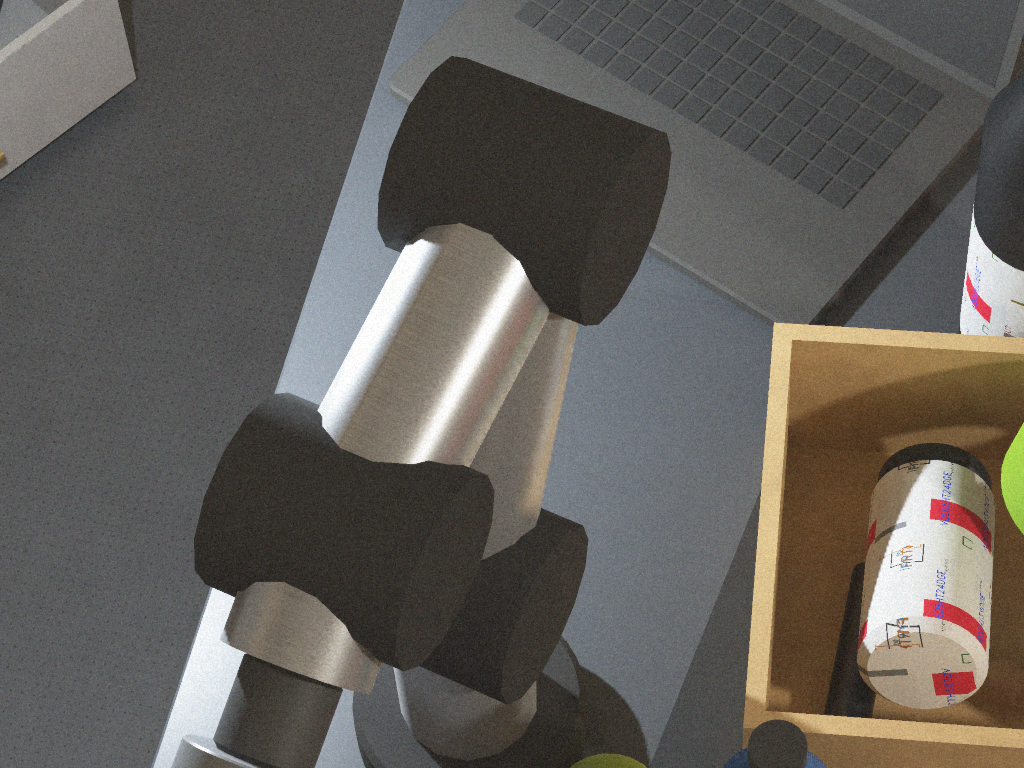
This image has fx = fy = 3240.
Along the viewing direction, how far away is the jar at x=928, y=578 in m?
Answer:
about 1.78 m
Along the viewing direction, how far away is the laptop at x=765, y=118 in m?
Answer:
about 2.08 m
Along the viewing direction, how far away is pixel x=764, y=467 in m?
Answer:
about 1.81 m
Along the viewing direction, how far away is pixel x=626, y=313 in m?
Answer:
about 2.02 m
